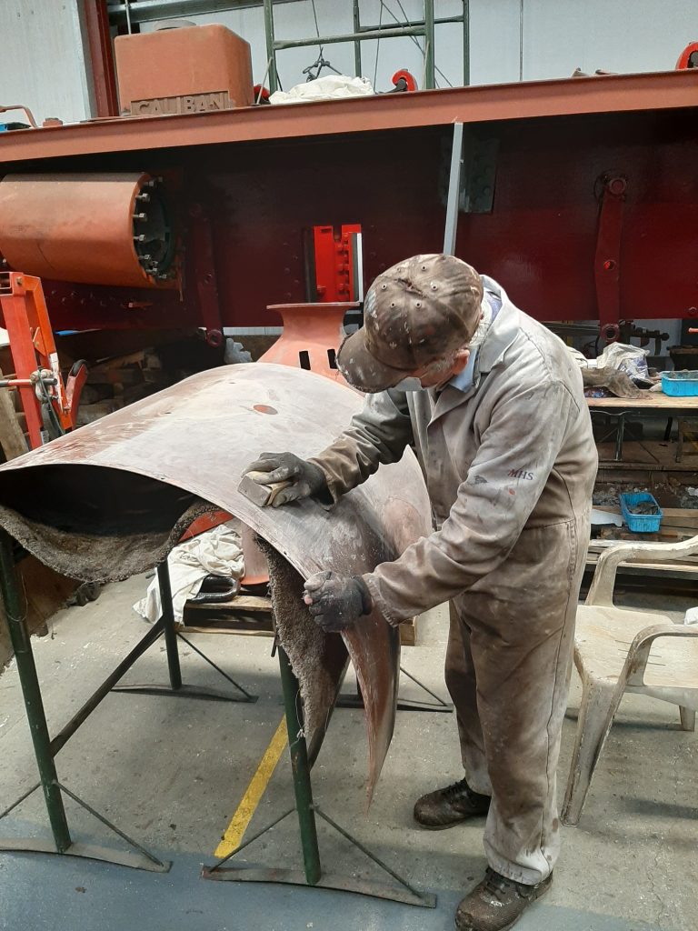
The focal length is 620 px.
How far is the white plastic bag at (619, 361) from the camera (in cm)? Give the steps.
Edge pixels: (596, 358), (649, 375)
Actual span ≈ 32.4 cm
Apparent span = √((649 - 596)² + (375 - 358)²) = 56 px
Distance from the camera = focal length × actual span / apparent span = 620 × 32.4 / 56 = 358.7 cm
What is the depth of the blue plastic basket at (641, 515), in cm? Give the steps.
Edge pixels: (621, 513), (662, 513)
Actual span ≈ 24.1 cm
Apparent span = 662 - 621 = 41 px
Distance from the camera = focal length × actual span / apparent span = 620 × 24.1 / 41 = 364.4 cm
